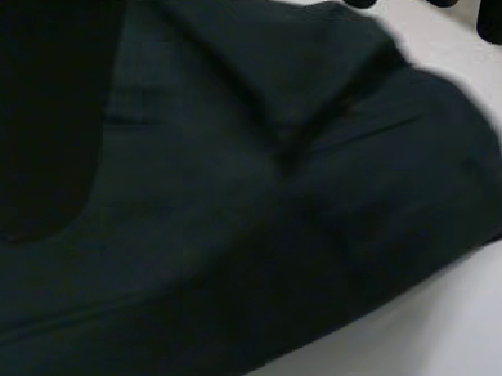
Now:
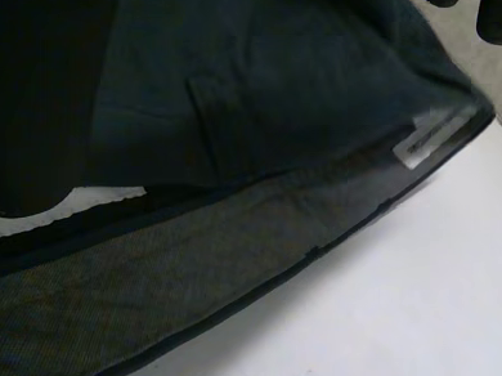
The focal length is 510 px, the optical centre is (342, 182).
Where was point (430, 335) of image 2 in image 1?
[501, 297]
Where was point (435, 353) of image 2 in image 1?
out of view
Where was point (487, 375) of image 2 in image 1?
out of view
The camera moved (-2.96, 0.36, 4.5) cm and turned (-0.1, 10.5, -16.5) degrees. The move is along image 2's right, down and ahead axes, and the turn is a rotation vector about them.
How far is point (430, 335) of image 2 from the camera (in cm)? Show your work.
Match in image 1: (501, 297)
Lens distortion: small
Without the rotation = (501, 297) rotated by (0.1, -10.5, 16.5) degrees = (367, 318)
Disparity in x = 367 - 430 = -63 px
Pixels from centre = 367 - 342 = 25 px
Depth = (focal length * move right - pixels from centre * move ahead) / disparity = (510 * (-2.96) - 25 * 4.5) / (-63) = (-1509.6 - 112.5) / (-63) = -1622.1 / (-63) = 25.7 cm
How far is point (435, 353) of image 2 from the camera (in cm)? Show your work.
Match in image 1: out of view, so can't triangulate
Estimated depth ~ 24.8 cm
